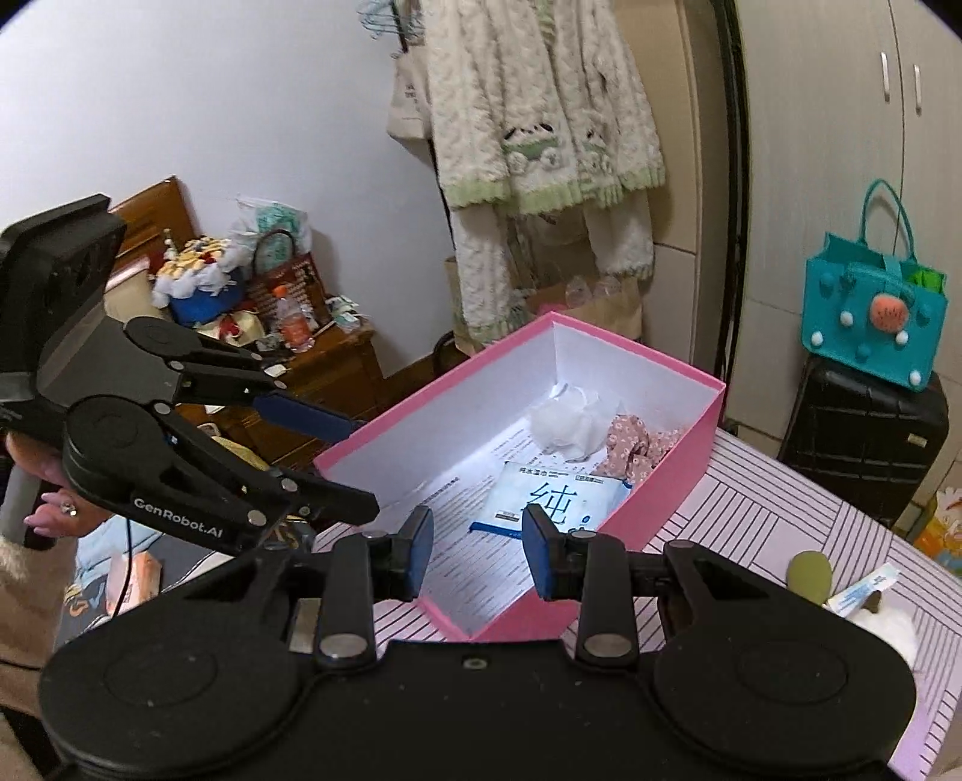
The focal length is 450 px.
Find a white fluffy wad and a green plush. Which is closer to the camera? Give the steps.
White fluffy wad: pixel (567, 421), depth ~ 43.0 cm
Green plush: pixel (808, 578), depth ~ 26.0 cm
Compare the depths: 26.0 < 43.0
Answer: green plush
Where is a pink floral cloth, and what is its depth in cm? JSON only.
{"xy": [637, 445], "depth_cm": 39.0}
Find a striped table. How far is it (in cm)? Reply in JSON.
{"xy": [783, 516], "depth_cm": 34.0}
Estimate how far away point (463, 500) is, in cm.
43.0
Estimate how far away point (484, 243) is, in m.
0.920
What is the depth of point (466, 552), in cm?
38.4
